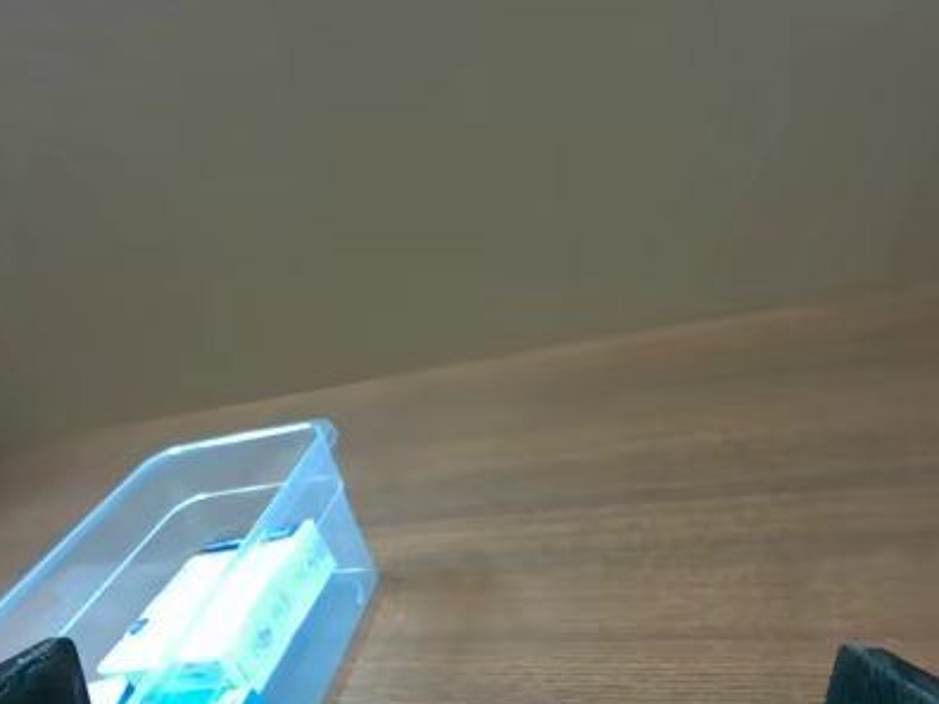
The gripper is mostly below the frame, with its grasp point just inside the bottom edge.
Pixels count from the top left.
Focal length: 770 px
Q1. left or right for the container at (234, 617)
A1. left

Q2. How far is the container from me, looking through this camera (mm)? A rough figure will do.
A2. 347

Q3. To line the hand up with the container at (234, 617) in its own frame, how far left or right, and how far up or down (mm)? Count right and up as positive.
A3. (-111, -163)

